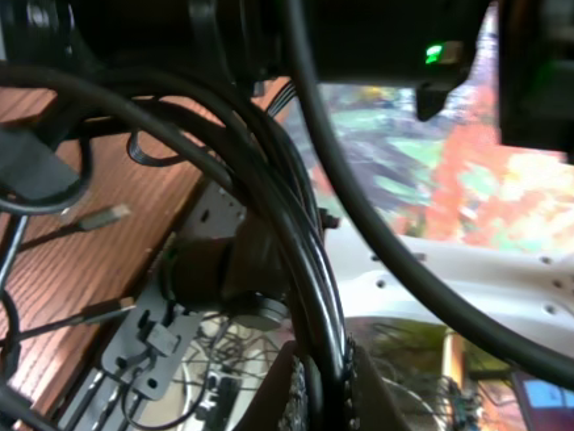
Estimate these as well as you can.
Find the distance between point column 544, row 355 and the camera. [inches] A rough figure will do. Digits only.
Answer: 3
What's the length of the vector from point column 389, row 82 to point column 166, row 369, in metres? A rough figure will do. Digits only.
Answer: 0.32
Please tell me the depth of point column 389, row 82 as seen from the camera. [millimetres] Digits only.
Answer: 117
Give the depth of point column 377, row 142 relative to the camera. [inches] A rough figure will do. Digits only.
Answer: 37
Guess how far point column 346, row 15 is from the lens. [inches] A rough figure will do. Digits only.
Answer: 4
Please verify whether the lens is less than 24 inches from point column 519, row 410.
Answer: no
